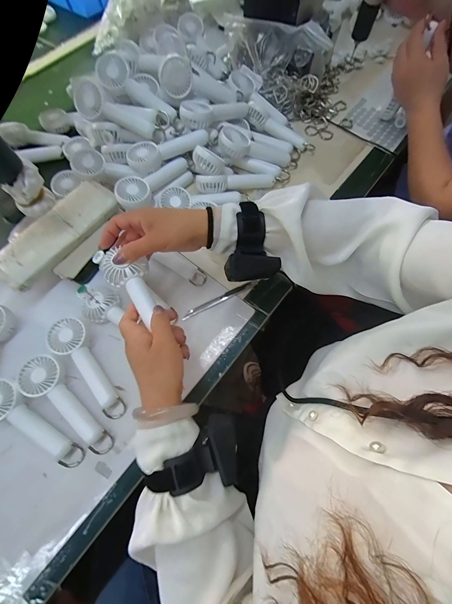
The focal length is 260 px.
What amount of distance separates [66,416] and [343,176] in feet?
2.019

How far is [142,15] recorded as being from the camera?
0.628 metres

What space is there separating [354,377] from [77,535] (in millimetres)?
385

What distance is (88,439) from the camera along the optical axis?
1.138ft

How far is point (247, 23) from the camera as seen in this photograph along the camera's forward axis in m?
0.551

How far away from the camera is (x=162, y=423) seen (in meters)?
0.261

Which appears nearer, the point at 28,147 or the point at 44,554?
the point at 44,554

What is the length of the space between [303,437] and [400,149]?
601 mm

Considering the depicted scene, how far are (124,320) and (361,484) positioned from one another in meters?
0.281

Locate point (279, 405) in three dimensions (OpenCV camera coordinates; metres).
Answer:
(0.071, 0.137, 0.346)

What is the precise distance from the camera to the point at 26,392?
0.356 metres

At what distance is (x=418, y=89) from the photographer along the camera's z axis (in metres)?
0.457

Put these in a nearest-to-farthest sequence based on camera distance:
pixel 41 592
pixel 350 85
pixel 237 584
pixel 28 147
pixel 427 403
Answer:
pixel 427 403 < pixel 237 584 < pixel 41 592 < pixel 28 147 < pixel 350 85

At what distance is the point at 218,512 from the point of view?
260mm

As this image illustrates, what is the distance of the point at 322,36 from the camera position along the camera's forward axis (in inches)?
19.19

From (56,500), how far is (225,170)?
0.582 m

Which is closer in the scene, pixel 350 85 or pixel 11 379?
pixel 11 379

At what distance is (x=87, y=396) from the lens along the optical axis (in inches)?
14.92

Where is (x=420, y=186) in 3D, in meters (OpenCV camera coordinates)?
(0.347, -0.207, 0.465)

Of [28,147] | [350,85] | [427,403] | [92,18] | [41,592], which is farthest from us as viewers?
[92,18]

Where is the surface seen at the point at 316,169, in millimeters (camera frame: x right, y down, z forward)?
(183, -267, 526)

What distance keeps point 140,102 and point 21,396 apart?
520 mm

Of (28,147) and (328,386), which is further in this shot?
(28,147)
